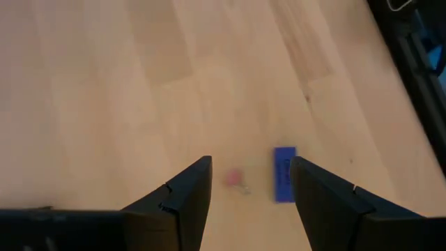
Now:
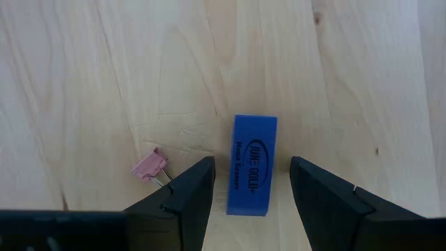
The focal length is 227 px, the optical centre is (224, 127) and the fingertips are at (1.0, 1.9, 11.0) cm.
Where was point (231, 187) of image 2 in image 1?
[276, 186]
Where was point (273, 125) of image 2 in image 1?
[293, 151]
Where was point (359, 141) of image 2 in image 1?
[340, 156]
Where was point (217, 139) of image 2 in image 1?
[265, 160]
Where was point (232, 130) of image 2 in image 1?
[273, 155]
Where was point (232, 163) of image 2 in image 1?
[276, 172]
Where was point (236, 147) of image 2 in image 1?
[277, 164]
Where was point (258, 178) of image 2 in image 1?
[289, 179]
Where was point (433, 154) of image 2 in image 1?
[381, 160]
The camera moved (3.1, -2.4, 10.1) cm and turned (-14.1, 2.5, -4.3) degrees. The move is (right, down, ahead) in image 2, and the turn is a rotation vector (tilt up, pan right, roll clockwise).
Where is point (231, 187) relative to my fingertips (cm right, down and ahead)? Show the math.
In image 1: (276, 186)
Lens distortion: small
With the camera's turn undone = (276, 186) rotated by (14.1, -2.5, 4.3) degrees = (262, 132)
Parallax in y = 132 - 187 = -55 px
Pixels from centre = 132 - 127 = 5 px
Depth = (focal length × move down - pixels from centre × move ahead) / parallax = (227 × (-2.4) - 5 × 10.1) / (-55) = (-544.8 - 50.5) / (-55) = -595.3 / (-55) = 10.8 cm
Right of the camera = (x - centre x) × depth / focal length = (231 - 224) × 10.8 / 227 = 0.3 cm
Down from the camera = (y - centre y) × depth / focal length = (187 - 127) × 10.8 / 227 = 2.9 cm
From the fingertips = (right, down, depth) - fingertips = (0.3, 2.9, 10.8) - (1.0, 1.9, 11.0) = (-0.7, 1.0, -0.2) cm
Between the fingers? yes
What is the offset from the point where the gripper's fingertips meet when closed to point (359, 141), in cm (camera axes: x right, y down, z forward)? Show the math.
In image 1: (340, 156)
Lens distortion: small
With the camera's turn undone = (340, 156) rotated by (14.1, -2.5, 4.3) degrees = (327, 108)
Parallax in y = 108 - 141 = -33 px
Pixels from centre = 108 - 127 = -19 px
Depth = (focal length × move down - pixels from centre × move ahead) / parallax = (227 × (-2.4) - (-19) × 10.1) / (-33) = (-544.8 - (-191.9)) / (-33) = -352.9 / (-33) = 10.7 cm
Right of the camera = (x - centre x) × depth / focal length = (359 - 224) × 10.7 / 227 = 6.4 cm
Down from the camera = (y - centre y) × depth / focal length = (141 - 127) × 10.7 / 227 = 0.7 cm
From the fingertips = (right, down, depth) - fingertips = (6.4, 0.7, 10.7) - (1.0, 1.9, 11.0) = (5.4, -1.2, -0.3) cm
Between the fingers? no
